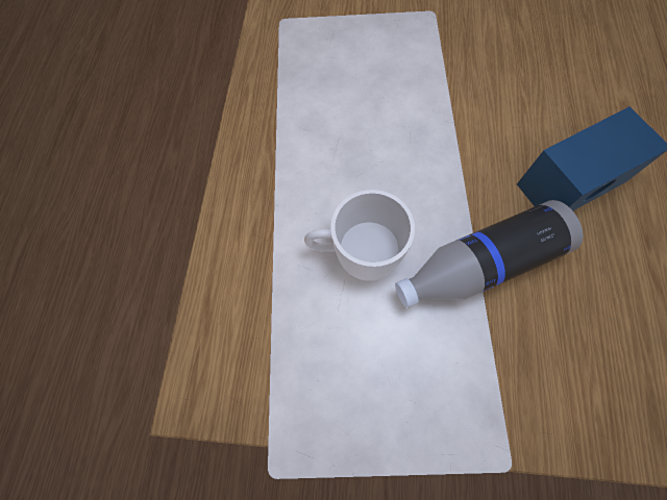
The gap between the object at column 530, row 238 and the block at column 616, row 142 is 1.1 centimeters.
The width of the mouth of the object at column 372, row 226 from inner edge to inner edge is 8.1 centimeters.
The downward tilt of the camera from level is 69 degrees.
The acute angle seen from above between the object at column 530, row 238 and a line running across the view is 23 degrees.
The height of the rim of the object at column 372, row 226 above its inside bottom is 6.7 centimeters.
